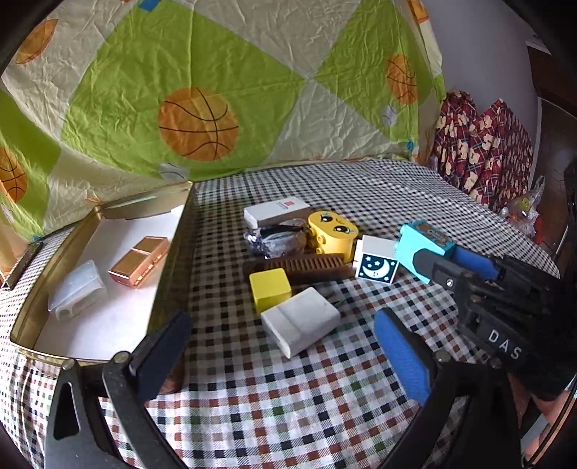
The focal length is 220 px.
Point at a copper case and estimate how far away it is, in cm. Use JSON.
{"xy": [135, 266], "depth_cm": 19.3}
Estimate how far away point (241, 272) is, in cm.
21.8
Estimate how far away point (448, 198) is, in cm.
36.3
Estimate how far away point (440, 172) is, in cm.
59.7
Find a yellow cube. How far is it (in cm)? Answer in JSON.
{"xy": [271, 287], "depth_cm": 16.9}
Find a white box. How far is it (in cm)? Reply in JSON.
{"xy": [305, 318], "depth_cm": 14.8}
